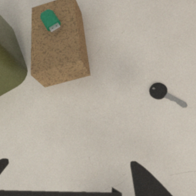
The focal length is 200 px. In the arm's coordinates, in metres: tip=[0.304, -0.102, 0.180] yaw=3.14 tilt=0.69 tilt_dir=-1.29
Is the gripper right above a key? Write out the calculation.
Key: at (163, 93)
Where the gripper would land if lowered vertically: (101, 171)
Error right in the picture ≈ 0.075 m
Error up in the picture ≈ 0.086 m
Picture right, in the arm's axes = (cos(yaw), sin(yaw)) = (cos(3.14), sin(3.14)) = (-1.000, 0.002)
Picture up, in the arm's axes = (-sin(yaw), cos(yaw)) = (-0.002, -1.000)
Move = error right * picture right + error up * picture up = 0.075 * (-1.000, 0.002) + 0.086 * (-0.002, -1.000) = (-0.075, -0.086) m
Goal = tip + move = (0.304, -0.102) + (-0.075, -0.086) = (0.229, -0.188) m
Length of the move = sqrt((-0.075)^2 + (-0.086)^2) = 0.114 m
Lined up (within 0.02 m)? 0.114 >= 0.02, so no
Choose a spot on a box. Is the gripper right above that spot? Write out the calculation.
Box: at (60, 46)
Where the gripper would land if lowered vertically: (101, 171)
Error right in the picture ≈ -0.050 m
Error up in the picture ≈ 0.149 m
Picture right, in the arm's axes = (cos(yaw), sin(yaw)) = (cos(3.14), sin(3.14)) = (-1.000, 0.002)
Picture up, in the arm's axes = (-sin(yaw), cos(yaw)) = (-0.002, -1.000)
Move = error right * picture right + error up * picture up = -0.050 * (-1.000, 0.002) + 0.149 * (-0.002, -1.000) = (0.050, -0.149) m
Goal = tip + move = (0.304, -0.102) + (0.050, -0.149) = (0.354, -0.251) m
Length of the move = sqrt(0.050^2 + (-0.149)^2) = 0.157 m
Lined up (within 0.02 m)? 0.157 >= 0.02, so no
